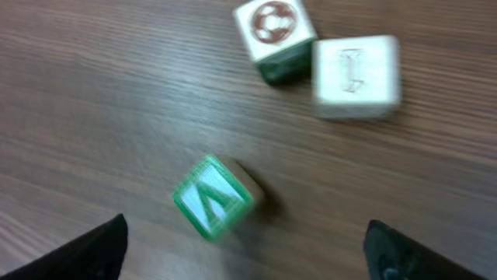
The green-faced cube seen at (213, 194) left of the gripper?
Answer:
yep
